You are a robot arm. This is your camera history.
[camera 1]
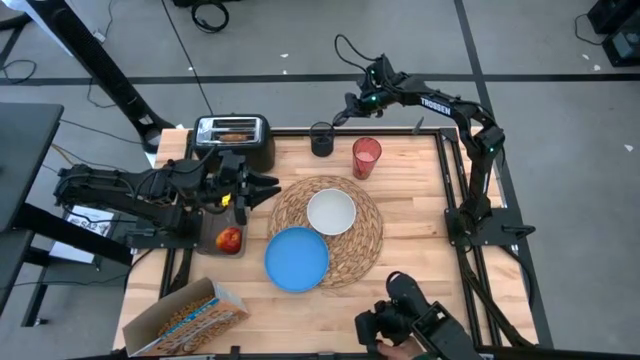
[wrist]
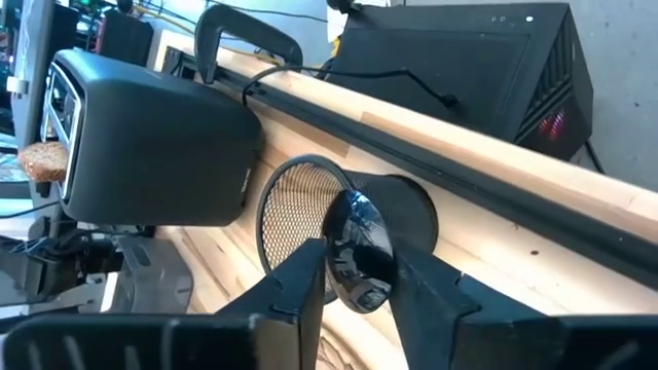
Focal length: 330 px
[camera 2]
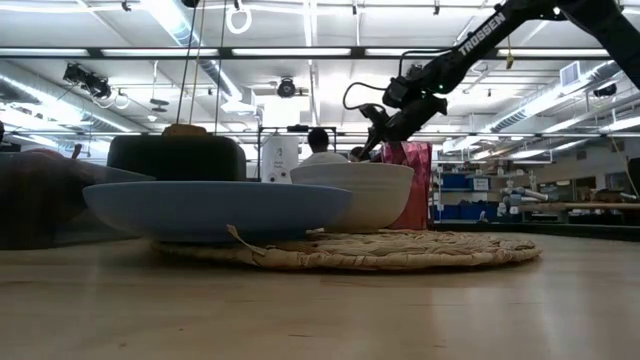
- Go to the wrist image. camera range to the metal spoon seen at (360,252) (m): 0.101
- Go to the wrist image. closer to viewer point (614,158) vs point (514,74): point (514,74)
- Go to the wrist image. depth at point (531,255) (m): 0.206
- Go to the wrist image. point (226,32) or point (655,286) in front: point (655,286)
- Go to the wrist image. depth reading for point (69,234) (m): 0.542
